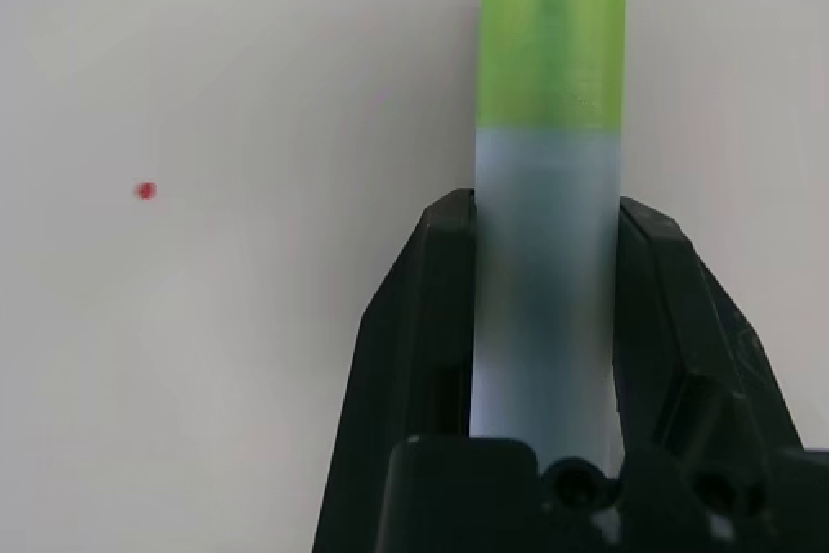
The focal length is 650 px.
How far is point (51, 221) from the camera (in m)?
0.15
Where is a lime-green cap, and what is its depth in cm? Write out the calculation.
Position in the image: (548, 26)
Opposite edges: (479, 27), (623, 34)
Apparent span = √((623 − 479)² + (34 − 27)²) = 144 px
Actual span ≈ 2.4 cm
Distance = focal length × actual span / apparent span = 650 × 2.4 / 144 = 10.8 cm
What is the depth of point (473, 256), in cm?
9.4
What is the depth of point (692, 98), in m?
0.14
